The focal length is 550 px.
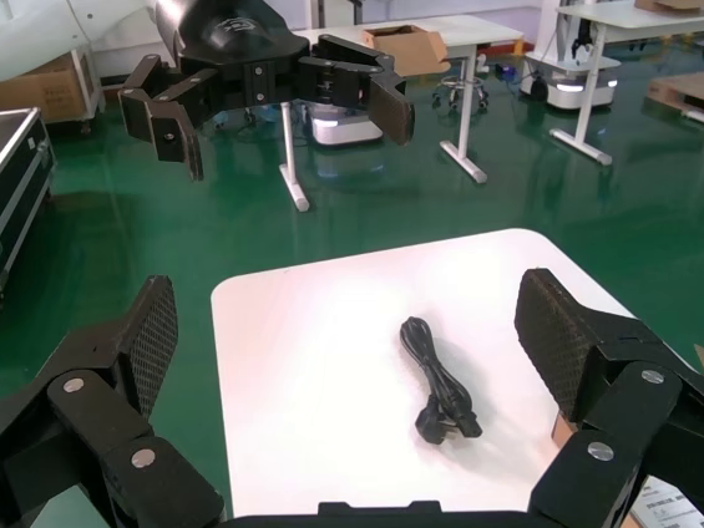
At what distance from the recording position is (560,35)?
3335 mm

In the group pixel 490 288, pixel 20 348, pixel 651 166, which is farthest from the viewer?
pixel 651 166

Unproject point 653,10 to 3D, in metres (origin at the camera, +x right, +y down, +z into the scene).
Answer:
(1.528, -1.293, 2.859)

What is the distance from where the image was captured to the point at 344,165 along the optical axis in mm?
2863

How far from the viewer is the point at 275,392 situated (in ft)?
2.21

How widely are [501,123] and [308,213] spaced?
1496mm

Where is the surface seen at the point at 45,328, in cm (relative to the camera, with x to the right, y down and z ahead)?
(-105.6, 22.2, 179.0)

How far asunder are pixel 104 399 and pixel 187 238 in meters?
2.29

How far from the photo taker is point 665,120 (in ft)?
10.72

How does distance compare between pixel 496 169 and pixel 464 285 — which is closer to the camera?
pixel 464 285

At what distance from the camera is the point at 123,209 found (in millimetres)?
2501

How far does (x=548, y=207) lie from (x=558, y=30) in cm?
149.3

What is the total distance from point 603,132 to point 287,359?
9.763 ft

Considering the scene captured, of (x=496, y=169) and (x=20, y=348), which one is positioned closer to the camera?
(x=20, y=348)

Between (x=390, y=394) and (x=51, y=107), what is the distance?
3348mm

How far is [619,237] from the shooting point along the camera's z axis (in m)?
2.24

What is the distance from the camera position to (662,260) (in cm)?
209.0

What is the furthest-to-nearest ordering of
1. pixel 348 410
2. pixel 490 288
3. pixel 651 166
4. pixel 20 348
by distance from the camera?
pixel 651 166, pixel 20 348, pixel 490 288, pixel 348 410

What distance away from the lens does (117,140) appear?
10.649ft

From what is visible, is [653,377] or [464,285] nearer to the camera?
[653,377]

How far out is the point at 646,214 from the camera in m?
2.37

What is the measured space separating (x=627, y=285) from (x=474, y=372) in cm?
149.9

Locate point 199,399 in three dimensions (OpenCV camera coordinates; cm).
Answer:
(-43.9, 38.9, 153.5)
